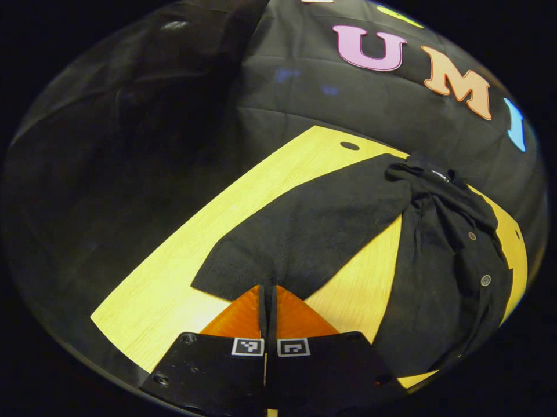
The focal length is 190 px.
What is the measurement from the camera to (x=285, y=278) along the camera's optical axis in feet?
0.48

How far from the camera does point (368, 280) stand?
0.15 metres

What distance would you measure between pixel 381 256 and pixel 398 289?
4.7 cm

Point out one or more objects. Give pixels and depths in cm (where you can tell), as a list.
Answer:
- shirt (445, 273)
- yellow wooden worktop (161, 302): 11.2 cm
- black sleeve (306, 232): 18.7 cm

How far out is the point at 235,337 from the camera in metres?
0.07

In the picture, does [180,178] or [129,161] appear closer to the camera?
[129,161]

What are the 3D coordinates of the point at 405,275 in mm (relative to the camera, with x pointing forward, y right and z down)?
(144, 132, 77)

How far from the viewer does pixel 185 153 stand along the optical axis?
0.54 meters

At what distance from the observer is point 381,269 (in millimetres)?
156

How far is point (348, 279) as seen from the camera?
5.84 inches

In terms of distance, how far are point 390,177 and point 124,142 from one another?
58.6 centimetres

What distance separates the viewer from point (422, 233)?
185 millimetres

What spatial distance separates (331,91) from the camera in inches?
22.54

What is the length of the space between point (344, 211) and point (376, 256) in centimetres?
7.3

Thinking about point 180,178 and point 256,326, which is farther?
point 180,178

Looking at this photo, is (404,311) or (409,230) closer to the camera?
(404,311)

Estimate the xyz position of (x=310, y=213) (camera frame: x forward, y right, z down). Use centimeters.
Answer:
(20.5, 3.6, 0.6)

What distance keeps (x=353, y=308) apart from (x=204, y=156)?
2.334 ft
